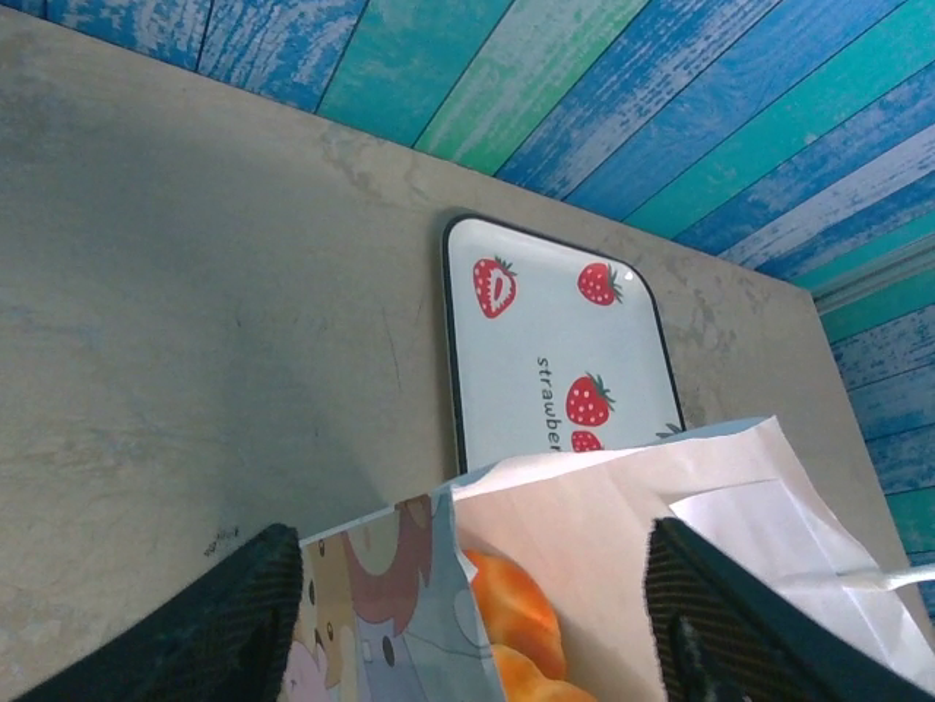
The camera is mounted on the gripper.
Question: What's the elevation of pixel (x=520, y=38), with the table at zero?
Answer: 12.4cm

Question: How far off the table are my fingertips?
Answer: 26.9cm

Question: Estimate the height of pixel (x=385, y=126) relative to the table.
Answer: 0.0cm

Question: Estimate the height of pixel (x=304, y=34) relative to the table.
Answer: 5.2cm

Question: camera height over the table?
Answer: 35.4cm

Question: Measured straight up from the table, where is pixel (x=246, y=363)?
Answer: 0.0cm

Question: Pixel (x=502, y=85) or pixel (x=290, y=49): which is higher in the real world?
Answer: pixel (x=502, y=85)

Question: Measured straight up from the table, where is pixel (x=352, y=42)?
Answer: 6.2cm

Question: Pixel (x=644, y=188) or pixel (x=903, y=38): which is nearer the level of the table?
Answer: pixel (x=644, y=188)

